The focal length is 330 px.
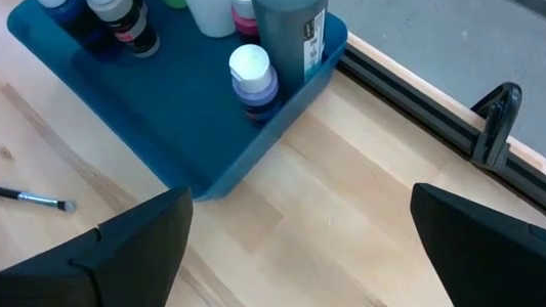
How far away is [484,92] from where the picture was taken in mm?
1157

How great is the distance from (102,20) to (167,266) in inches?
10.91

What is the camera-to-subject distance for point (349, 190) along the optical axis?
0.290m

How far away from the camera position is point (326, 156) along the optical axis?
0.987 feet

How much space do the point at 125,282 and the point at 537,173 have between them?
0.308m

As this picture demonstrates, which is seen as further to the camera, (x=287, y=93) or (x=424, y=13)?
(x=424, y=13)

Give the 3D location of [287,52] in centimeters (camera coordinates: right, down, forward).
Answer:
(1.0, -7.0, 23.0)

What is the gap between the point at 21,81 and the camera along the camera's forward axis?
1.165 feet

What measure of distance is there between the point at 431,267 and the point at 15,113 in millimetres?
422

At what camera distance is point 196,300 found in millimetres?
277

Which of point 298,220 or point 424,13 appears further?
point 424,13

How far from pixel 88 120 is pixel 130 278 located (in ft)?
1.017

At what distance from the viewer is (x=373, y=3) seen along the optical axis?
1.307m

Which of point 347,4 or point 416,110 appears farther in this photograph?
point 347,4

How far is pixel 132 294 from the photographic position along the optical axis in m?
0.073

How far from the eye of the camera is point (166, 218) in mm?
88

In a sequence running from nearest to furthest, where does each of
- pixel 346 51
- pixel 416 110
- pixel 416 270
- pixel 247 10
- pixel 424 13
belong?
pixel 247 10 → pixel 416 270 → pixel 416 110 → pixel 346 51 → pixel 424 13

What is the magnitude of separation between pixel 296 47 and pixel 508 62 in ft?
4.271

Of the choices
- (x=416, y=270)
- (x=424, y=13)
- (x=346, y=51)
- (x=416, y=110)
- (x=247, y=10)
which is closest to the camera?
(x=247, y=10)

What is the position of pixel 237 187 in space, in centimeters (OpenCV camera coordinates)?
(-3.2, 3.0, 30.0)

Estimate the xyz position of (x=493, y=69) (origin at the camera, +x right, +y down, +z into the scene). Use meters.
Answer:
(0.802, -0.307, 1.180)

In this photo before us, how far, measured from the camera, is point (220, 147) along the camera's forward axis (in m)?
0.313
